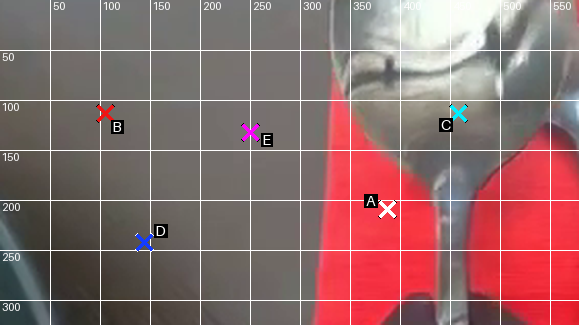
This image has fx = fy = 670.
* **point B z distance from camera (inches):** 6.6
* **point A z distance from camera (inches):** 5.0
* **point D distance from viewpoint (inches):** 5.9
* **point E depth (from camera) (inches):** 5.9
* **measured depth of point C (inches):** 4.1
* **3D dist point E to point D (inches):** 1.3
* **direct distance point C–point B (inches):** 3.8
